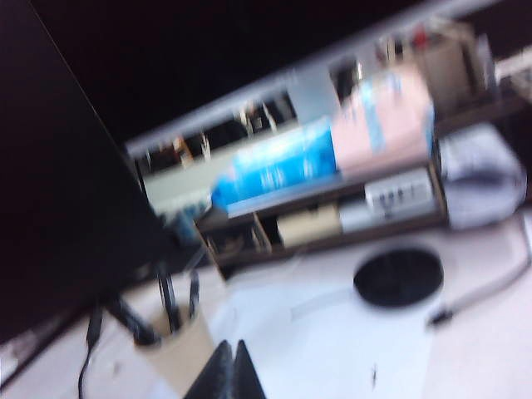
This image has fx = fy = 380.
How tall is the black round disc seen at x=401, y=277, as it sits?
1.7 cm
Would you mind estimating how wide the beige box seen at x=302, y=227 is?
4.7 cm
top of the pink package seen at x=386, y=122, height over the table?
20.1 cm
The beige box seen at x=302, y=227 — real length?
8.8 cm
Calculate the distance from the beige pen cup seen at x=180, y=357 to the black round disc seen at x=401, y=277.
26.2 cm
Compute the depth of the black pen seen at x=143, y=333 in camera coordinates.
38.5 cm
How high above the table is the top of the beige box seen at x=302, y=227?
7.8 cm
